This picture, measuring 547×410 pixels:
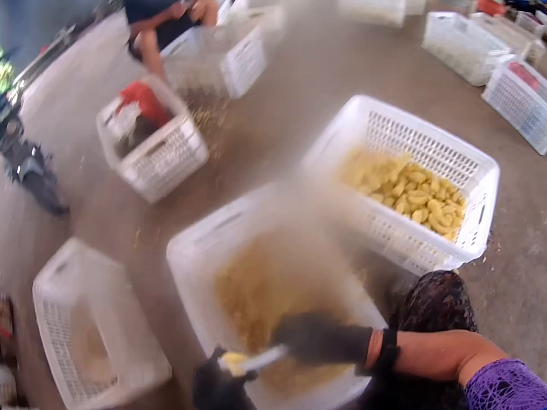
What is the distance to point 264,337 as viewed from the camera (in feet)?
2.34

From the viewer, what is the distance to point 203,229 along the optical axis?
2.201ft

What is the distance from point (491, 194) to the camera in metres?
0.53

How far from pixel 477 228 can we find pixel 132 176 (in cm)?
111.7

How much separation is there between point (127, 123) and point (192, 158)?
481mm

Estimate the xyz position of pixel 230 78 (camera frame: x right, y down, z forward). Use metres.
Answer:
(-0.218, -0.611, 1.155)

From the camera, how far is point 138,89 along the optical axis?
1.07 meters

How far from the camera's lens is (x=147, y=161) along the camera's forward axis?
875 millimetres

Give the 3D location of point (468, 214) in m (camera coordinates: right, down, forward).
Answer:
(0.607, 0.026, 0.654)

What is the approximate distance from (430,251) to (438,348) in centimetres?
39.2

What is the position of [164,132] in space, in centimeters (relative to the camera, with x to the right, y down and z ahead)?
(-38.3, -25.2, 83.7)

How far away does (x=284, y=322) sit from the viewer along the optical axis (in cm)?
72.3

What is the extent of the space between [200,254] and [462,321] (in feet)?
2.02

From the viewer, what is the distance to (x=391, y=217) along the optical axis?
636mm

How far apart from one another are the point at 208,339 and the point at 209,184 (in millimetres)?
705

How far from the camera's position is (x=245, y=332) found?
718mm

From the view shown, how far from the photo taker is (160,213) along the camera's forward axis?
0.98 metres

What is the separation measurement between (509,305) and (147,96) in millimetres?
1768
